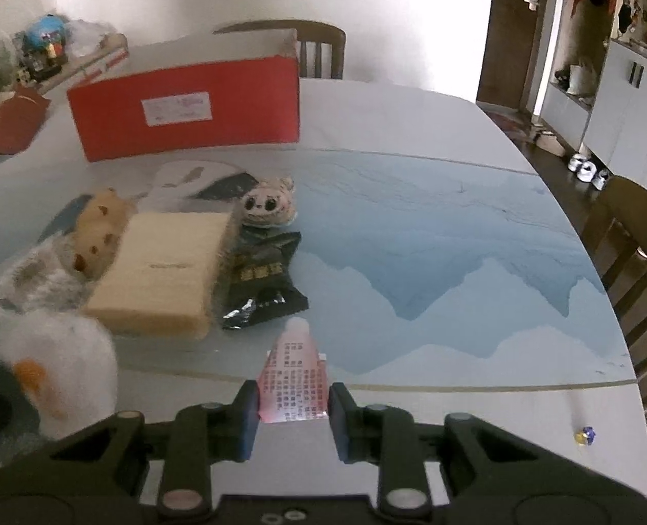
Check which of the small blue bead seen at (588, 434) and the red folder seen at (2, 125) is farther from the camera. Reply in plain English. Looks like the red folder.
How far into the scene is the small pink sachet seen at (294, 381), counting from the camera? Reply in plain English. Close to 0.130 m.
Let me know the depth of the blue mountain-print mat seen at (432, 258). Reply in plain English. Roughly 0.289 m from the viewpoint.
Camera-to-box seen at (245, 97) range? Reply in plain English. About 0.374 m from the camera.
Distance, the black snack packet seen at (261, 273) to the box seen at (245, 97)? Reply in plain English. ~0.236 m
What's the depth to point (156, 101)? Reply in plain English. The camera is 0.365 m from point (156, 101).
